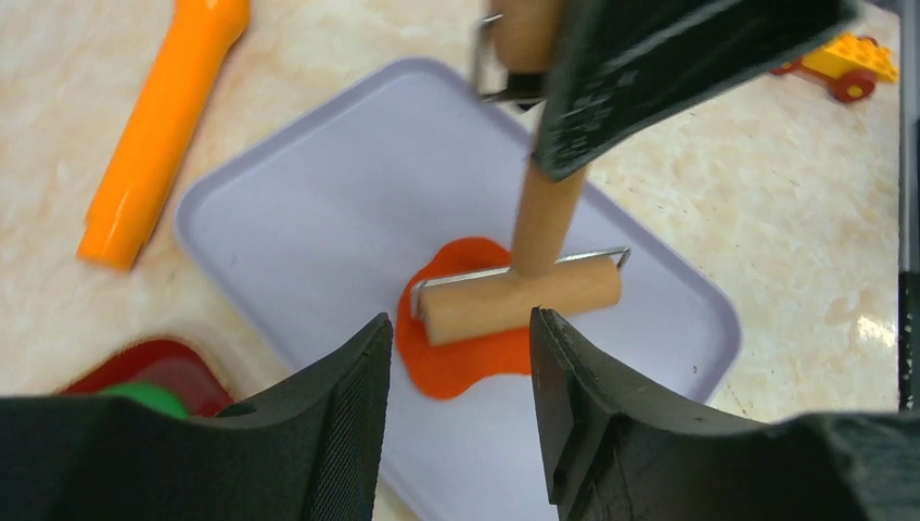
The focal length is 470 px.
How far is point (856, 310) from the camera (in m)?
0.32
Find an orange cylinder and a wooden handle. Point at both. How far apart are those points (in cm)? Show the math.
Orange cylinder: at (167, 140), depth ≈ 27.8 cm
Wooden handle: at (547, 205), depth ≈ 17.0 cm
Difference in the image plane ≈ 21.5 cm
Depth difference = 27.8 − 17.0 = 10.8 cm
Total distance = √(difference in the image plane² + depth difference²) = √(21.5² + 10.8²) = 24.1 cm
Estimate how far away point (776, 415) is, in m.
0.28
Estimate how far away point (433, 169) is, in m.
0.32
